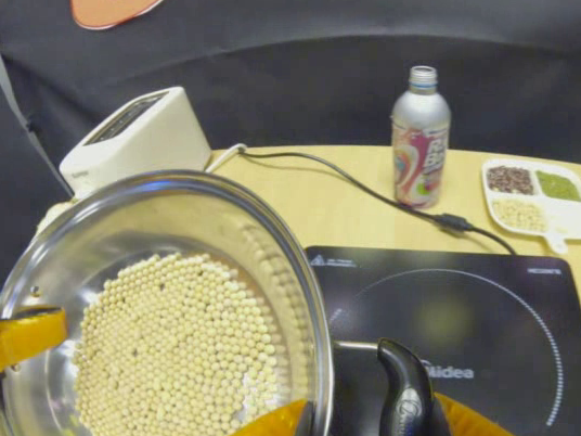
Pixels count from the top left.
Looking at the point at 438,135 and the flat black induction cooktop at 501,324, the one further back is the point at 438,135.
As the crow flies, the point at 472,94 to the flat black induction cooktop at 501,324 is 18.6 in.
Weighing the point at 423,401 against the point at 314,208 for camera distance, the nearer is the point at 423,401.
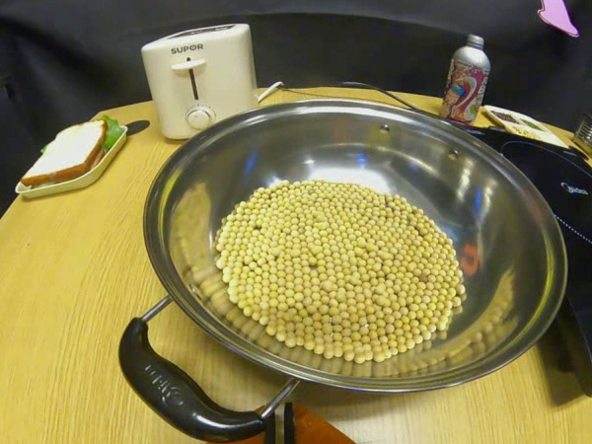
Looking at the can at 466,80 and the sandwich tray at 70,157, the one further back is the can.
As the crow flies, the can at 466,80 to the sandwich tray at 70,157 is 21.2 in.
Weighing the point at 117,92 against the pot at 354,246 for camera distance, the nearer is the pot at 354,246.
